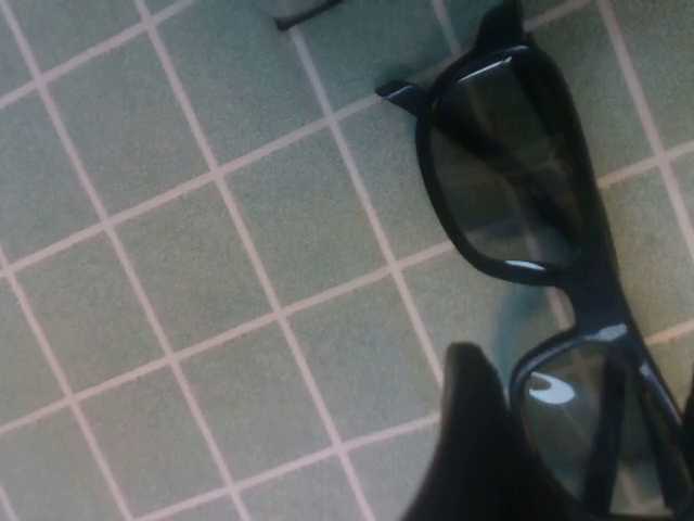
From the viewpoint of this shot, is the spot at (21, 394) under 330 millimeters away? Yes.
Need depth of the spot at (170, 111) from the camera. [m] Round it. About 0.21 meters.
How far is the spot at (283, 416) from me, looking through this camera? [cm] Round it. About 23 centimeters.
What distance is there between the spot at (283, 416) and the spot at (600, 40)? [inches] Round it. About 6 inches.
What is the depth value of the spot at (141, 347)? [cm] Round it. About 22 centimeters.
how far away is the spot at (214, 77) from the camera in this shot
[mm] About 204 millimeters.
